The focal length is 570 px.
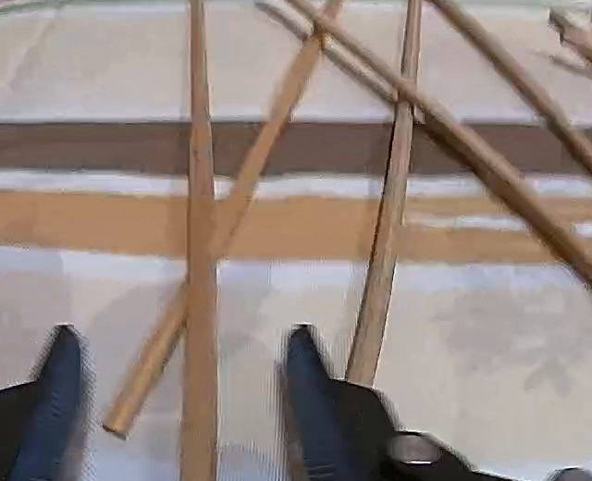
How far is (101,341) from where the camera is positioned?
14.0 centimetres

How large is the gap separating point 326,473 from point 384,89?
0.516ft

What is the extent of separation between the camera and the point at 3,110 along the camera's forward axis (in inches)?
8.00

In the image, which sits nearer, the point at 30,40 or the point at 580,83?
the point at 580,83

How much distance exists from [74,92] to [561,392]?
20.1 centimetres

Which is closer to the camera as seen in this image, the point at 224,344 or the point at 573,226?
the point at 224,344

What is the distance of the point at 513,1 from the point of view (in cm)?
26.3

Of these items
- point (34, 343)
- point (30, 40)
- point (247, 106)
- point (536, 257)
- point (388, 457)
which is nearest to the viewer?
point (388, 457)

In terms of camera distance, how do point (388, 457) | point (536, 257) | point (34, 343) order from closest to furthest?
point (388, 457)
point (34, 343)
point (536, 257)

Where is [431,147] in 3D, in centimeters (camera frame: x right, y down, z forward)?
(4.7, -3.1, 19.0)

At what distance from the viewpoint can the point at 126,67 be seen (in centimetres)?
22.2

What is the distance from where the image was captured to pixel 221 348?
0.140m

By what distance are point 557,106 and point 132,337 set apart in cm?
17.5

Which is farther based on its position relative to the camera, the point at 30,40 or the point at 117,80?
the point at 30,40

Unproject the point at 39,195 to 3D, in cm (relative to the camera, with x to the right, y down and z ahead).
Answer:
(-8.4, -1.4, 17.3)

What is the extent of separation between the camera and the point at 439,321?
0.146 m

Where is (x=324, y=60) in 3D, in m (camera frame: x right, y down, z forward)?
(0.013, -0.072, 0.224)

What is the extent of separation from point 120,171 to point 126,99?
42mm

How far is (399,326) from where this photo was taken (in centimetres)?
14.5

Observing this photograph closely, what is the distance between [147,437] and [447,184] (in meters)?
0.117

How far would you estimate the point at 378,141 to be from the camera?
19.1cm

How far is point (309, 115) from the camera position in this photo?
19.9 centimetres

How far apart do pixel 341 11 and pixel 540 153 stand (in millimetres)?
118
